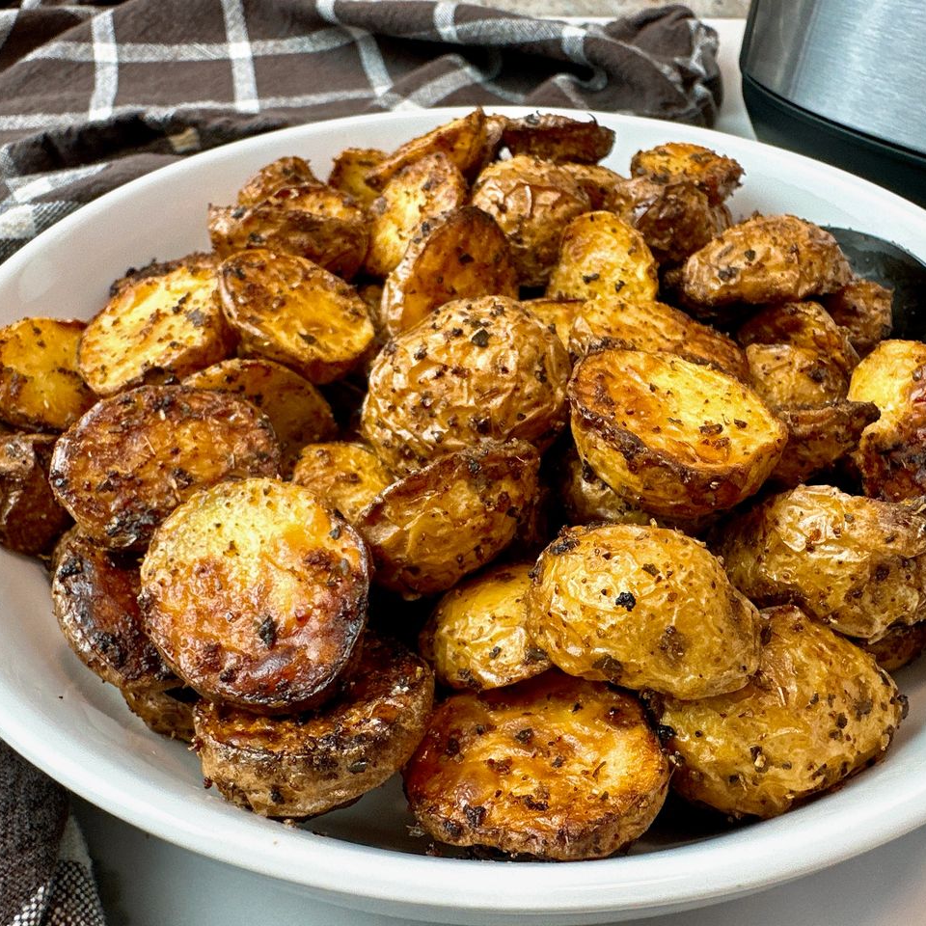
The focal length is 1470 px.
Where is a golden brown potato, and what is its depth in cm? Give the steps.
Pixel: (539, 771)
Opposite edges: (403, 773), (667, 766)
Size in the image = sqrt((667 - 403)^2 + (773 - 766)^2) = 264 px
Actual size: about 4.7 cm
Depth = focal length * actual size / size in the image = 1470 * 4.7 / 264 = 26.2 cm
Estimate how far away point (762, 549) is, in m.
0.29
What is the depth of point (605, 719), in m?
0.27
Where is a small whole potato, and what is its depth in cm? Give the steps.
Pixel: (643, 612)
Opposite edges: (534, 576), (759, 649)
Size in the image = sqrt((759 - 534)^2 + (649 - 576)^2) = 237 px
Actual size: about 4.1 cm
Depth = focal length * actual size / size in the image = 1470 * 4.1 / 237 = 25.4 cm
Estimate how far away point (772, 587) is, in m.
0.29
